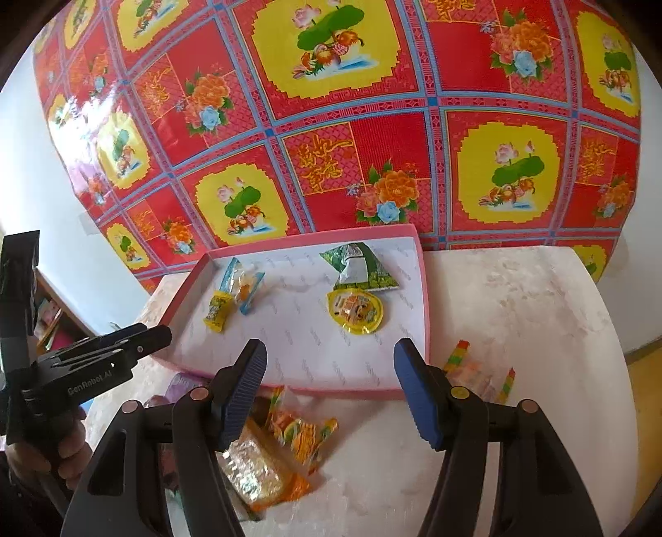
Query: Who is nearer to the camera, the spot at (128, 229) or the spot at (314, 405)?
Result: spot at (314, 405)
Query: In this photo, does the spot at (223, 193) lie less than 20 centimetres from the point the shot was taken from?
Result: no
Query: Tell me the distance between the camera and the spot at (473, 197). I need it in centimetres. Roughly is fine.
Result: 21
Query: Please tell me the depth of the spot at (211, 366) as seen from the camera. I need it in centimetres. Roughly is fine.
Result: 22
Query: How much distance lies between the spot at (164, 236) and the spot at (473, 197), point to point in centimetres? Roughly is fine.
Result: 41
